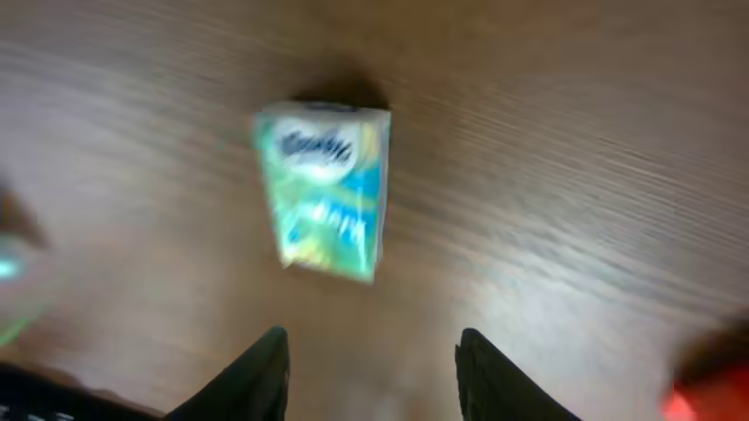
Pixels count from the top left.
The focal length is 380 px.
How far apart are the fingertips and the teal packet seen at <321, 139>? (Unit: meters) Answer: 0.079
